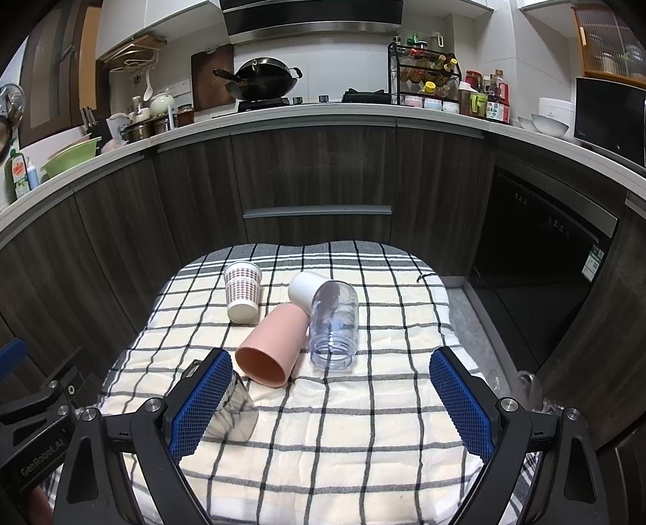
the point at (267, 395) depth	0.303 m.
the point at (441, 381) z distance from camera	0.089 m.
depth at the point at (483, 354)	0.856 m.
